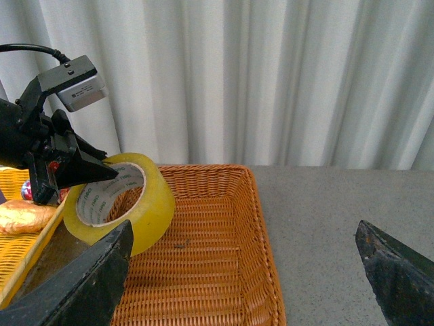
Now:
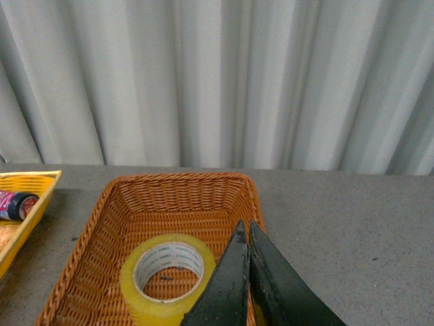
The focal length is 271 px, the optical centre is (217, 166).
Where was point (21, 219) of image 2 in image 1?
[57, 203]
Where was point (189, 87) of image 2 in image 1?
[197, 94]
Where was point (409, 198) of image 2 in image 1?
[390, 188]
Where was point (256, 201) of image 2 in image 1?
[254, 186]
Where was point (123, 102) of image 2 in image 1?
[140, 106]
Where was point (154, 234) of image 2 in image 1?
hidden
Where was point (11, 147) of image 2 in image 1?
hidden
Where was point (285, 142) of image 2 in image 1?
[280, 141]
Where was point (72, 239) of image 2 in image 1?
hidden
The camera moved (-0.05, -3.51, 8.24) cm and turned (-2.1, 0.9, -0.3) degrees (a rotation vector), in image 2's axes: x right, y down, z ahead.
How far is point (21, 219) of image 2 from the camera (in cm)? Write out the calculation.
Match in image 1: (57, 203)
Lens distortion: small
With the camera's turn undone = (57, 203) rotated by (2.1, -0.9, 0.3) degrees = (52, 192)
Parallax in x = 52 - 21 = 31 px
Pixels from centre = 52 - 217 = -165 px
Depth = (focal length * move right - pixels from centre * move ahead) / parallax = (271 * (-0.05) - (-165) * 8.24) / 31 = (-13.55 - (-1359.6)) / 31 = 1346.05 / 31 = 43.4 cm
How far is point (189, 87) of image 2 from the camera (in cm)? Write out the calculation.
Match in image 1: (197, 94)
Lens distortion: small
With the camera's turn undone = (197, 94) rotated by (2.1, -0.9, 0.3) degrees = (193, 83)
Parallax in x = 193 - 189 = 4 px, too small to triangulate
Depth by eye ~ 53.4 cm
